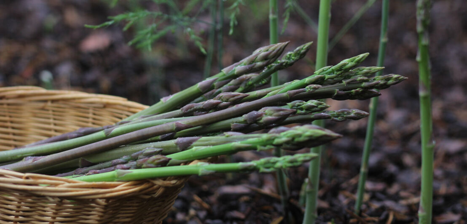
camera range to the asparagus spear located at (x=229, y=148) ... 33.9 centimeters
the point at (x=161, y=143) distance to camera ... 37.9 centimeters
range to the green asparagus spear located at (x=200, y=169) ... 33.5 centimeters
